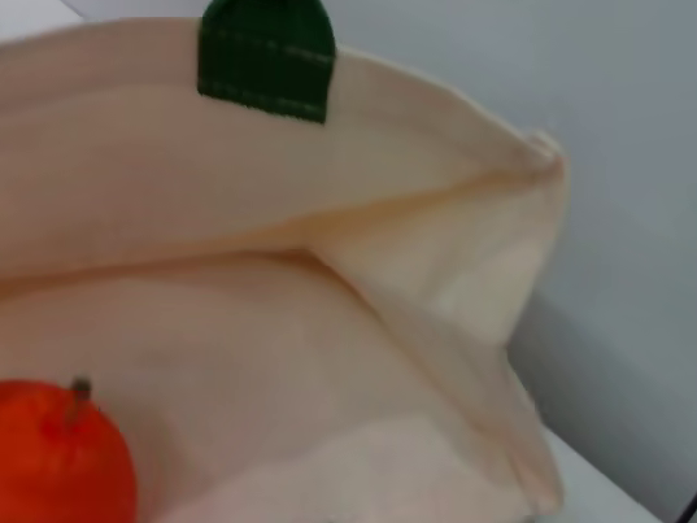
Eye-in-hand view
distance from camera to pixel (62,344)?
381 mm

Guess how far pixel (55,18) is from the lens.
671 mm

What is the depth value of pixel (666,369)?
370 mm

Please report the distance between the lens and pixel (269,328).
403 mm

